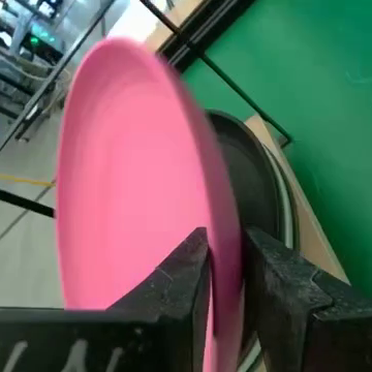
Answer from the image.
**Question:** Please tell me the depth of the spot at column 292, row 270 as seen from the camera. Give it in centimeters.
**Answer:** 7.2 cm

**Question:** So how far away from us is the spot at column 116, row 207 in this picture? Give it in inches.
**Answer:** 8.5 in

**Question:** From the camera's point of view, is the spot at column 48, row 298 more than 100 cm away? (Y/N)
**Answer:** Y

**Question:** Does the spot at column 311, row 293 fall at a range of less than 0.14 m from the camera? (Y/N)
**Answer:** Y

